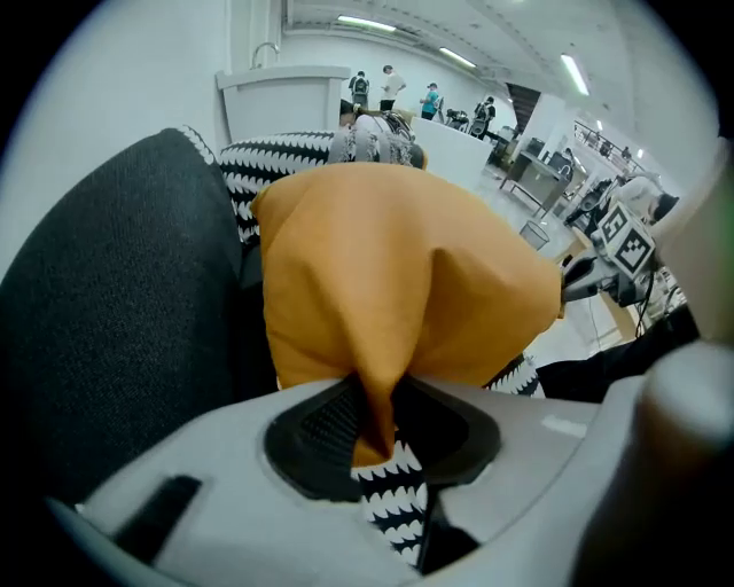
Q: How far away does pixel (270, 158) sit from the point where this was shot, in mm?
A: 292mm from the camera.
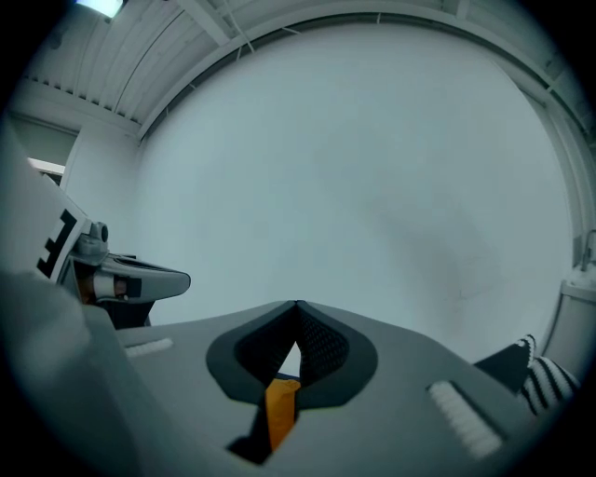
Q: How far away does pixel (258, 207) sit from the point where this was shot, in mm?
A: 446mm from the camera.
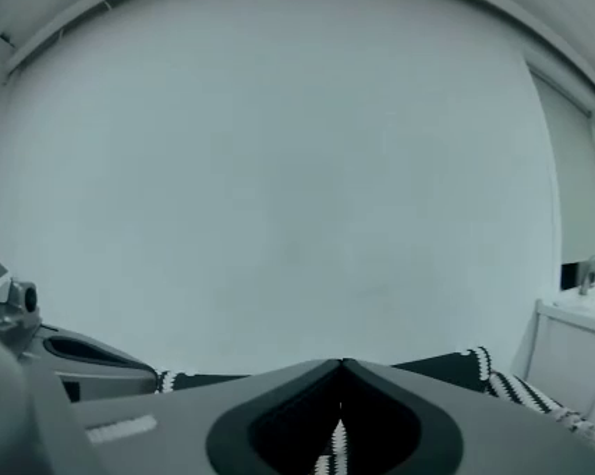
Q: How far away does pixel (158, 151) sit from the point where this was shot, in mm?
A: 724mm from the camera.
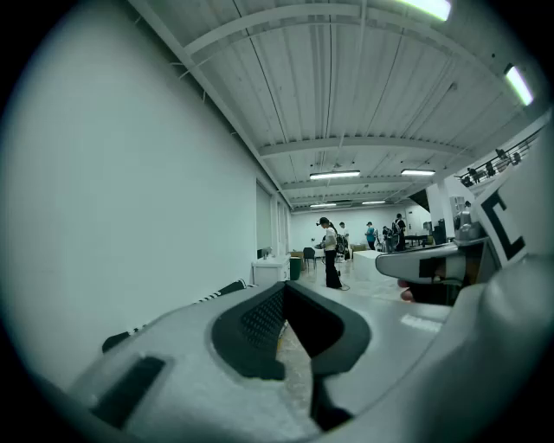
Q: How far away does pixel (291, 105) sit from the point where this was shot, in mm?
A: 1359mm from the camera.
